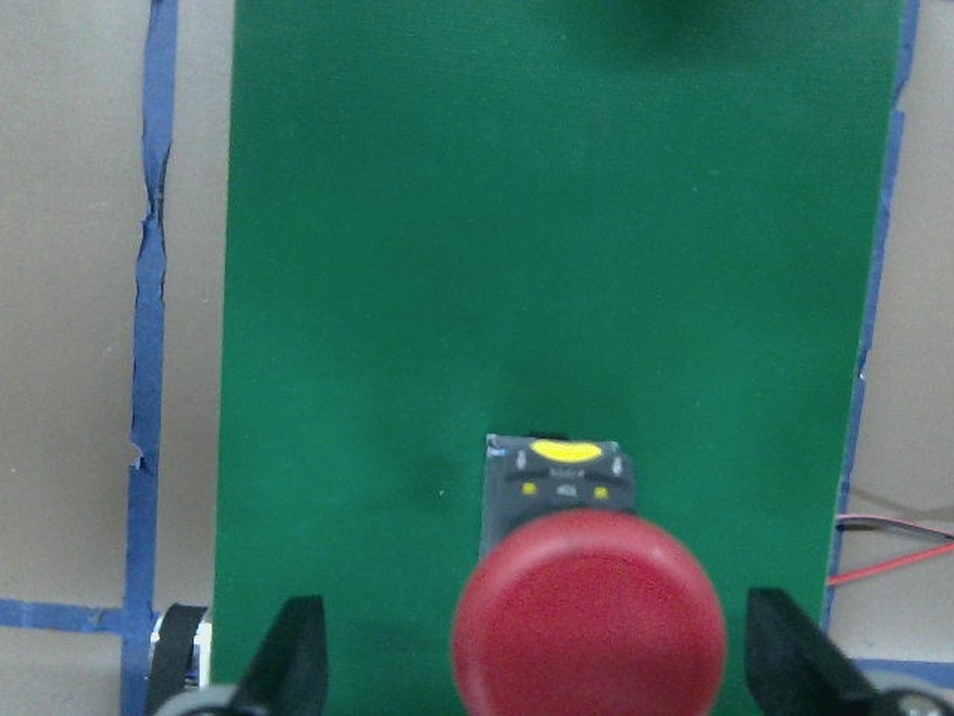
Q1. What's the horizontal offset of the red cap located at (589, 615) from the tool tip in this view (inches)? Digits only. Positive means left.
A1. -0.4

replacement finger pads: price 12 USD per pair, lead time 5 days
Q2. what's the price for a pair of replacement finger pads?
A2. 12 USD

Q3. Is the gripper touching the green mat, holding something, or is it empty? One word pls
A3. Empty

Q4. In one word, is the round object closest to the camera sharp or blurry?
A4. Blurry

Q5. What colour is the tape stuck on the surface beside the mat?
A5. The tape is blue.

